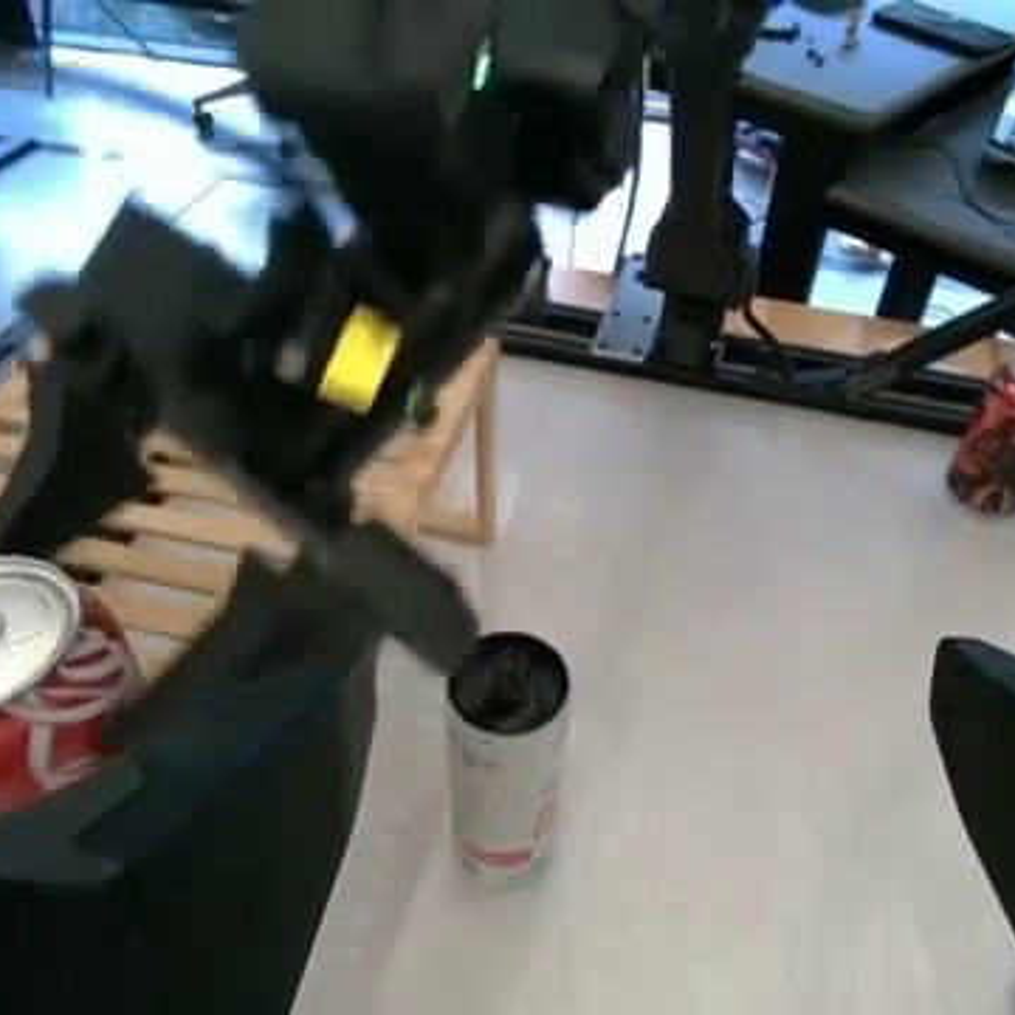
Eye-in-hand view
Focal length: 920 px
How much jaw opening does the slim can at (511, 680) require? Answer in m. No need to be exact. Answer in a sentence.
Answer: The real-world width of the slim can at (511, 680) is close to 0.05 m.
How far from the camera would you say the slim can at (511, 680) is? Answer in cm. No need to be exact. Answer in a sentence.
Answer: Measured from the camera, the slim can at (511, 680) is 40 cm away.
